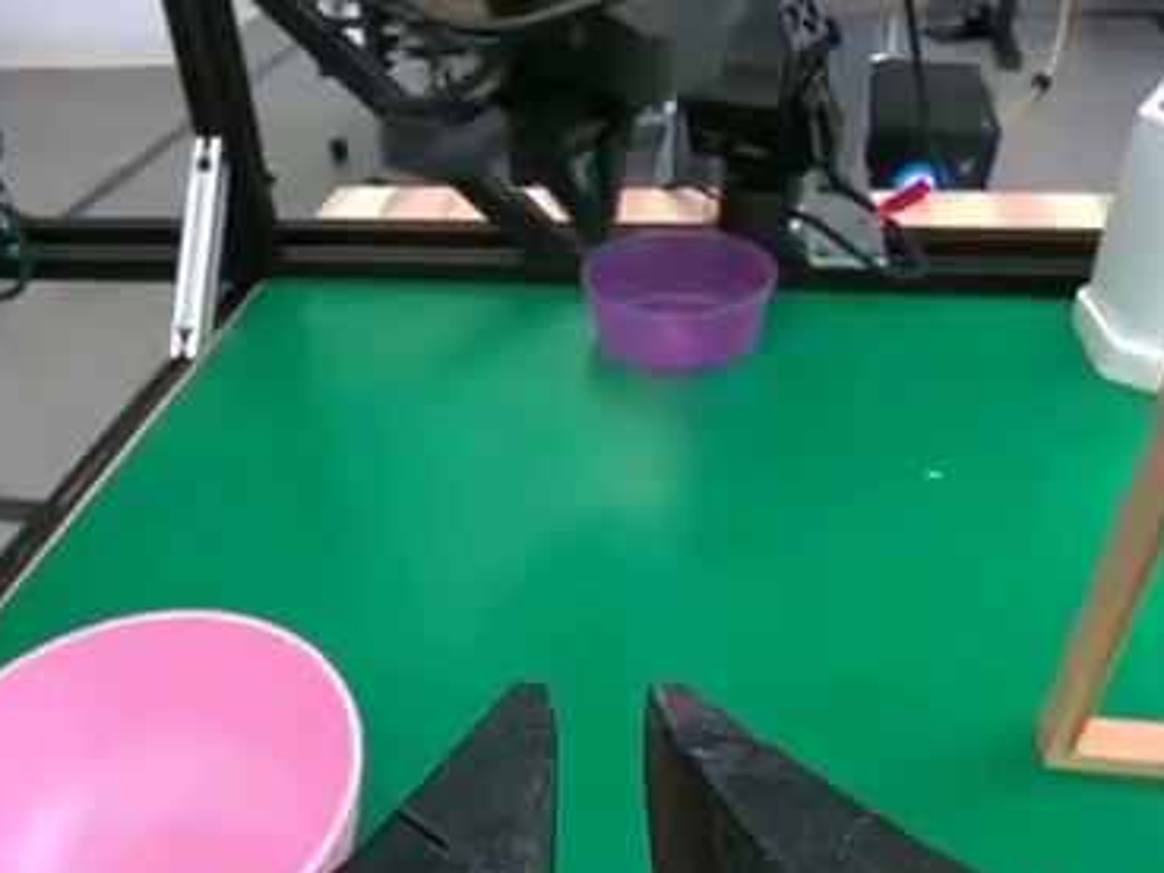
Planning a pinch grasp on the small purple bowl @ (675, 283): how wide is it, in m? 0.106 metres
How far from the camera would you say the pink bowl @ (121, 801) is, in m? 0.380 metres
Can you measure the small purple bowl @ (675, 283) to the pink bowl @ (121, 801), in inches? 19.1 inches
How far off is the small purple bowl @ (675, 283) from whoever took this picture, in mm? 689 millimetres
